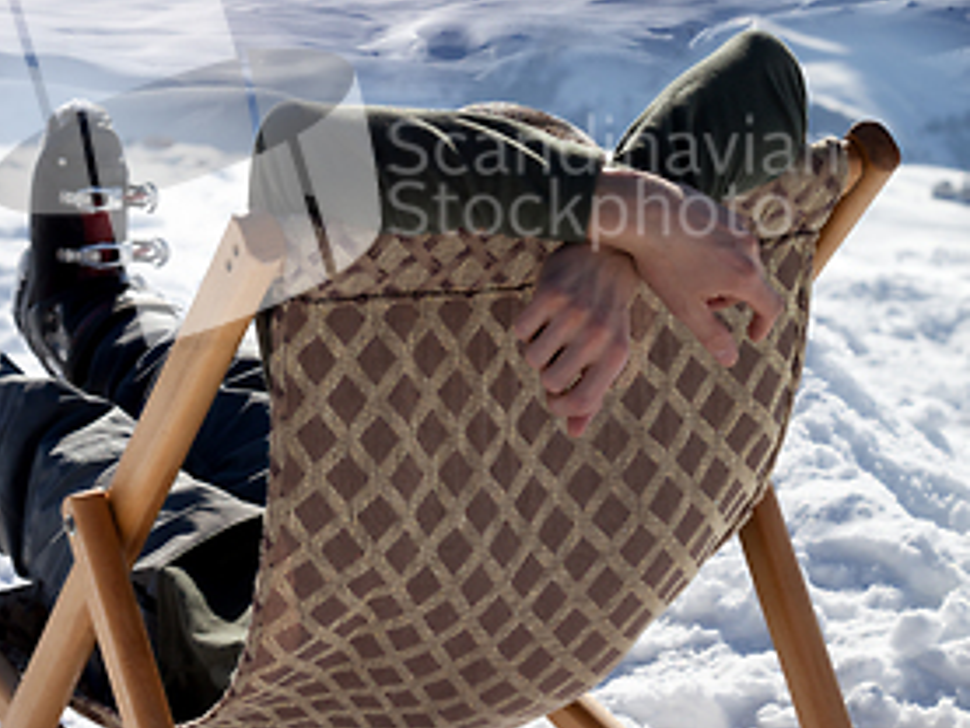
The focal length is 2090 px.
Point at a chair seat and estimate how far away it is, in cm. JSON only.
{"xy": [474, 505], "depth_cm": 167.3}
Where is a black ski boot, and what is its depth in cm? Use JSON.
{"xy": [78, 239], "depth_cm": 264.4}
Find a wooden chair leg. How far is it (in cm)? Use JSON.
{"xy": [134, 526], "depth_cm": 172.2}
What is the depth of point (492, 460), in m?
1.669
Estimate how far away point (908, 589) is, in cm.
282.6
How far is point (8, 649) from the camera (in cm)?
200.8
